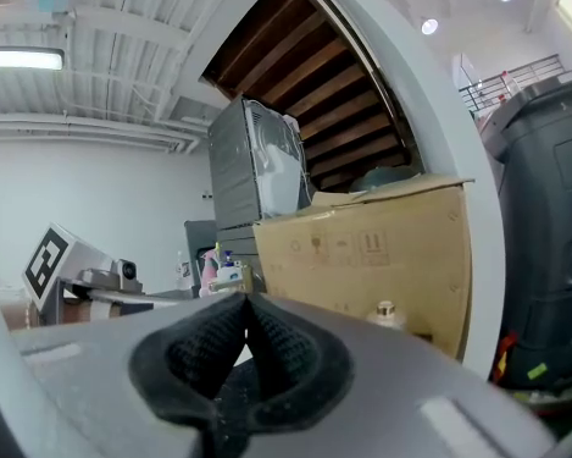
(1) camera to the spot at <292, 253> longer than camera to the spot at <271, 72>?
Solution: nope
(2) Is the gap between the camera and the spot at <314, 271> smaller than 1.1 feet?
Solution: nope
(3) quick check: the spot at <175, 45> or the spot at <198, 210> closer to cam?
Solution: spot at <175, 45>
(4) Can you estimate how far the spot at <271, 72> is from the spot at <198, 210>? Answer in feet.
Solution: 7
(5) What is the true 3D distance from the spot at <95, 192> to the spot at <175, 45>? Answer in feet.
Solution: 7
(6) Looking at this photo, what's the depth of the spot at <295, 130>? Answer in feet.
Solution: 4
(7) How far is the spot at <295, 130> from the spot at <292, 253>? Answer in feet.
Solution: 4
